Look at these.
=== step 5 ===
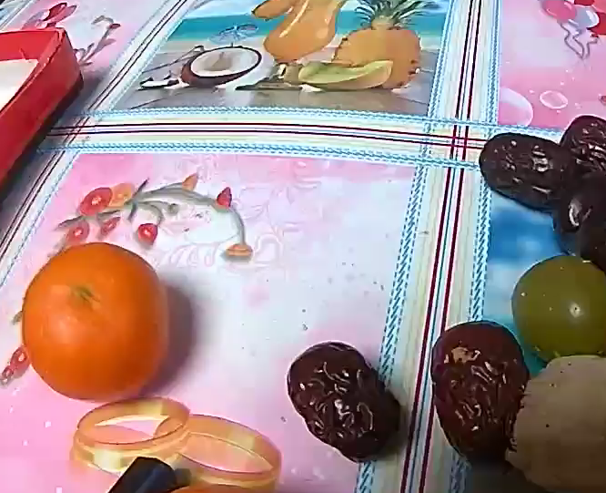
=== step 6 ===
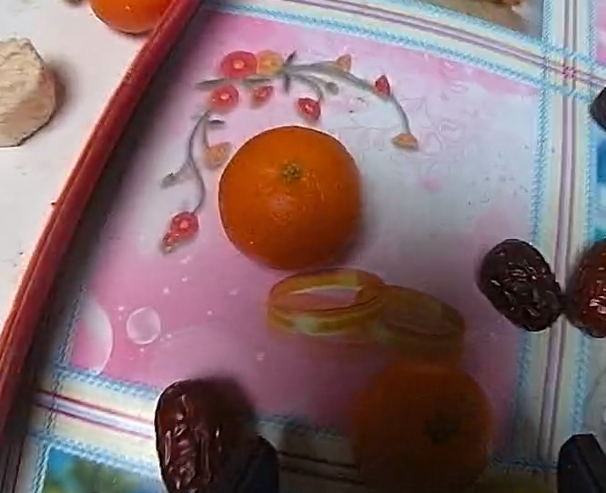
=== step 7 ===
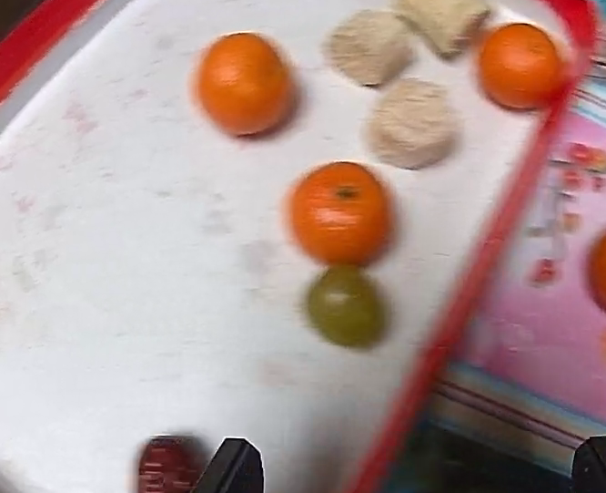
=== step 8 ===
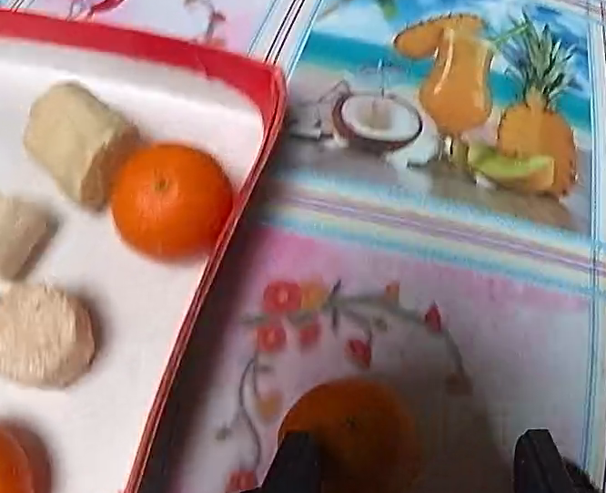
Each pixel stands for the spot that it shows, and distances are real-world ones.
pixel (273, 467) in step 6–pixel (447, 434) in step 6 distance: 0.04 m
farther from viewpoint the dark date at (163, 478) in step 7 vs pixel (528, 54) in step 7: pixel (528, 54) in step 7
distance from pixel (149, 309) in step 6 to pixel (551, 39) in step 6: 0.17 m
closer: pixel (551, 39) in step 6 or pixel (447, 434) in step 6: pixel (447, 434) in step 6
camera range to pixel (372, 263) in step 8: 0.18 m
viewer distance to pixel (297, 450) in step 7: 0.16 m
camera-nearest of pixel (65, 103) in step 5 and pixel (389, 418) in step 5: pixel (389, 418) in step 5
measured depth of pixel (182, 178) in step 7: 0.20 m
